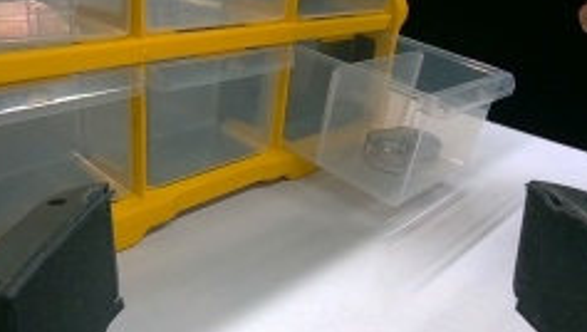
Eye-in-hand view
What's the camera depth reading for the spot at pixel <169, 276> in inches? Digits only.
11.6

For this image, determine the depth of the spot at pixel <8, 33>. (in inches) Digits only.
9.2

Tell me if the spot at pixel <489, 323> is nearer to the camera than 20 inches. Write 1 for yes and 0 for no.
1

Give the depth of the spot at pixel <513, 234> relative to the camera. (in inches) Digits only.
15.4

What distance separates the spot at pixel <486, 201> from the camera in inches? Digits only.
17.1

